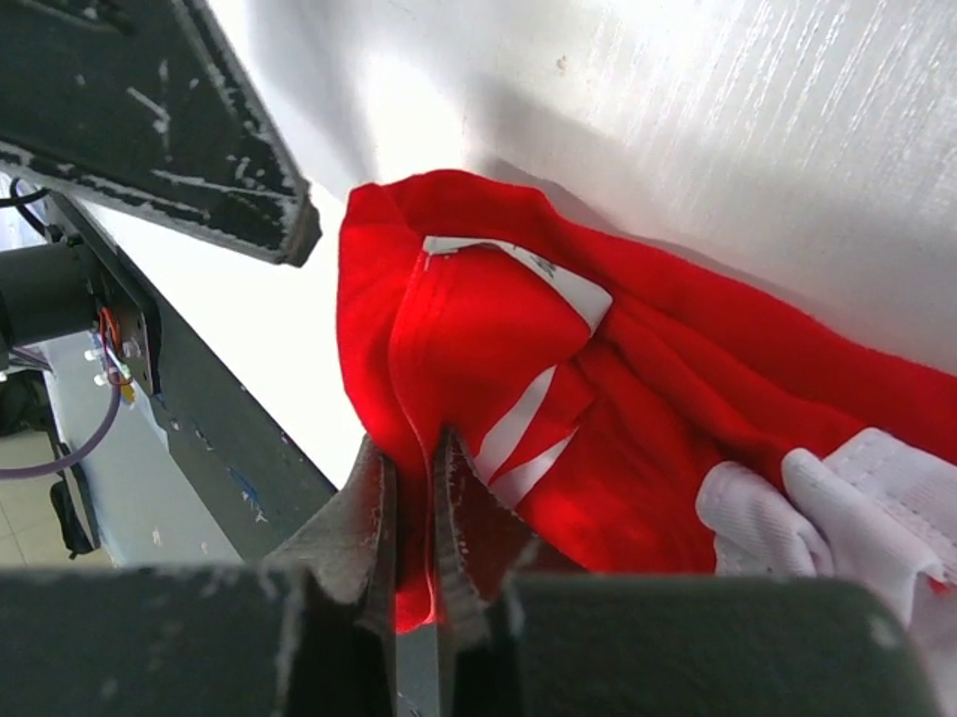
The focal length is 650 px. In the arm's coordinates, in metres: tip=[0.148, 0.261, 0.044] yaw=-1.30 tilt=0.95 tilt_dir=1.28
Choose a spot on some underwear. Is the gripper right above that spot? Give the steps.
Underwear: at (690, 404)
Where the gripper would land: (511, 388)
Error right in the picture ≈ 0.052 m
Error up in the picture ≈ 0.021 m, ignoring height (the point only appears below the landing spot because of the viewpoint)
Picture right, in the arm's axes = (cos(yaw), sin(yaw)) = (cos(-1.30), sin(-1.30)) = (0.267, -0.964)
Picture up, in the arm's axes = (-sin(yaw), cos(yaw)) = (0.964, 0.267)
Move = error right × picture right + error up × picture up = 0.052 × (0.267, -0.964) + 0.021 × (0.964, 0.267) = (0.034, -0.045) m
Target = tip + move = (0.148, 0.261) + (0.034, -0.045) = (0.182, 0.216) m
Distance to move = √(0.034² + (-0.045)²) = 0.056 m
Lined up (within 0.02 m)? 0.056 ≥ 0.02, so no
